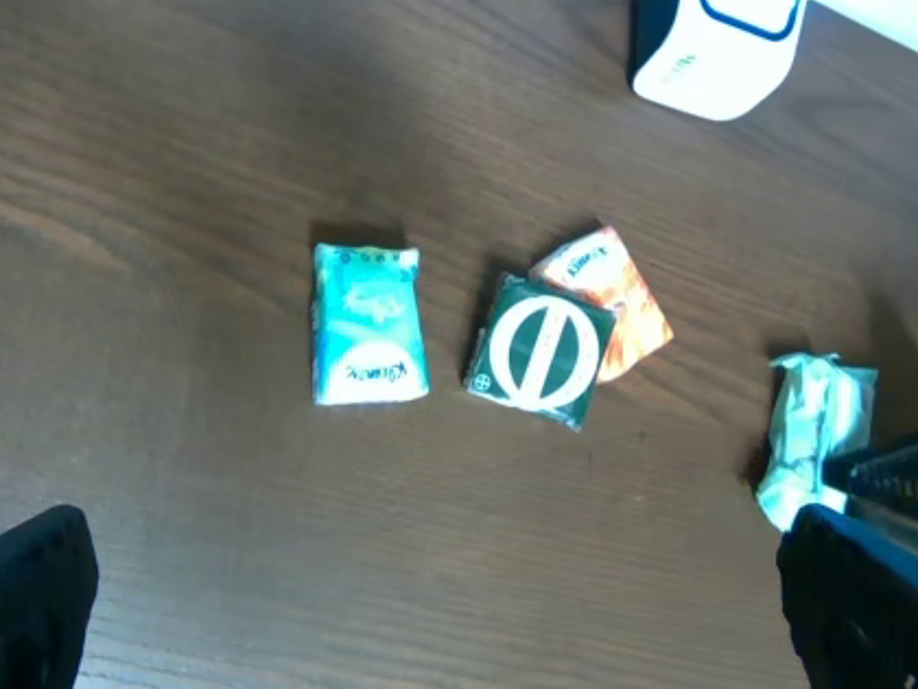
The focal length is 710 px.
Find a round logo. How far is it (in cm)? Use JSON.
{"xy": [560, 309], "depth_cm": 36.0}
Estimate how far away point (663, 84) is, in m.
0.45
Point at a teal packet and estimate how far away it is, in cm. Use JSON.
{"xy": [370, 348], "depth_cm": 33.0}
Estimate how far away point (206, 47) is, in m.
0.37
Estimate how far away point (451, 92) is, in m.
0.42
